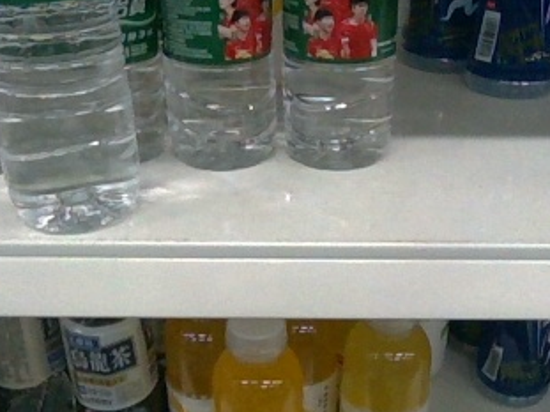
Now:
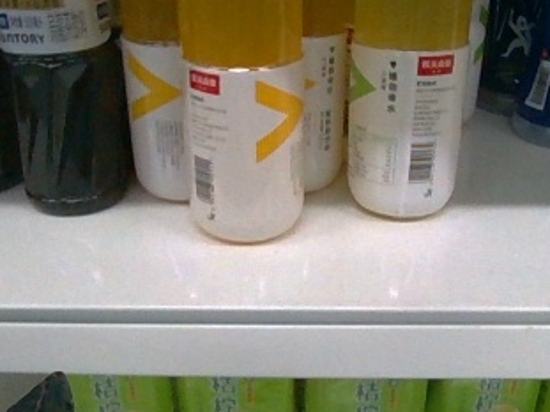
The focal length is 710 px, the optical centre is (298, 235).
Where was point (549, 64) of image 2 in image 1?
[500, 349]
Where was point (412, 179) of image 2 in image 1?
out of view
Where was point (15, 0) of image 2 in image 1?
[91, 379]
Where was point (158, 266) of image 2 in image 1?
out of view
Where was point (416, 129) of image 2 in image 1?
out of view
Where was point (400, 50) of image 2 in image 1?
out of view
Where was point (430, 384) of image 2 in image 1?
out of view
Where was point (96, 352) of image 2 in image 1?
out of view
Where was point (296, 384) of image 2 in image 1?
out of view
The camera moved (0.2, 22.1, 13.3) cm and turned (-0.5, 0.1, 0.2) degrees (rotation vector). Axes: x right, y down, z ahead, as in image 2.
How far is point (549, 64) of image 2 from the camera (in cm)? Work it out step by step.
Same point in image 1: (500, 349)
Lens distortion: small
Corrected for the turn = (500, 349) rotated by (0.5, -0.1, -0.2) degrees = (499, 342)
Disparity in y = 342 - 64 = 278 px
Pixels from centre = 342 - 235 = 107 px
Depth = (focal length * move down - pixels from centre * move ahead) / disparity = (710 * 22.1 - 107 * 13.3) / 278 = (15691 - 1423.1) / 278 = 14267.9 / 278 = 51.3 cm
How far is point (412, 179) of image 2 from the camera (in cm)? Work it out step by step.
Same point in image 1: out of view, so can't triangulate
Depth by eye ≈ 40.8 cm
